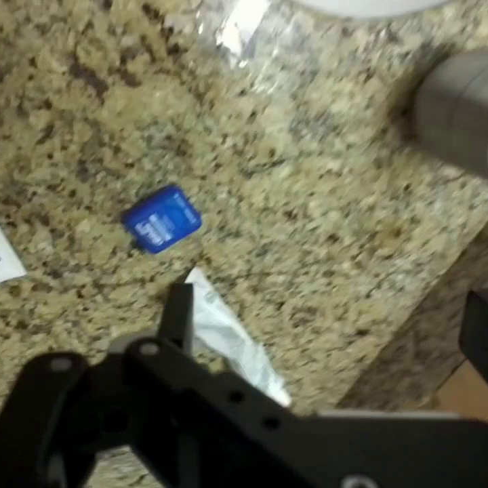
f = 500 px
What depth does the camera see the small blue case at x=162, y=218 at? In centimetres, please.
38.0 centimetres
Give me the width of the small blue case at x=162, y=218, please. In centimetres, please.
5.2 centimetres
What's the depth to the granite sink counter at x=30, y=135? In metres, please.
0.350 metres
